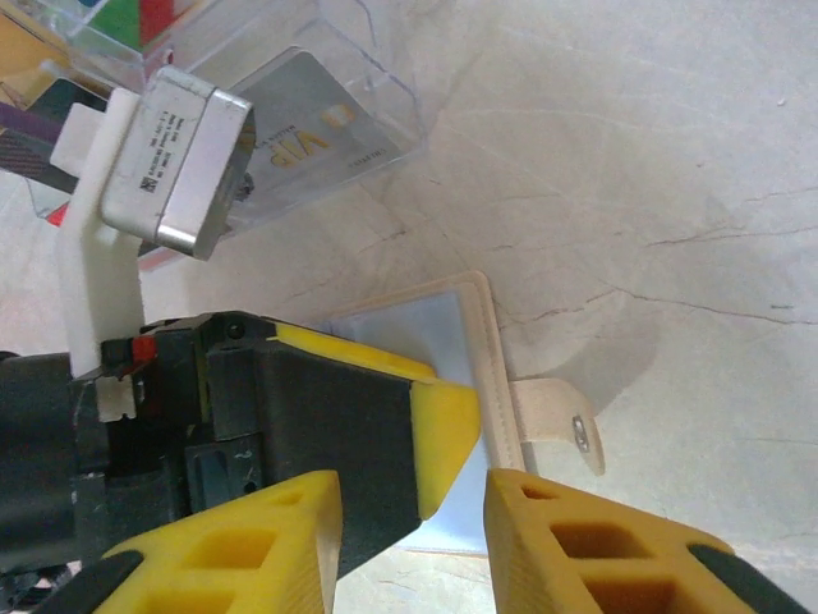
### Work out how much the end effector should move sideways and vertically to point at the silvery credit card seen at (313, 122).
left by 35mm; up by 53mm

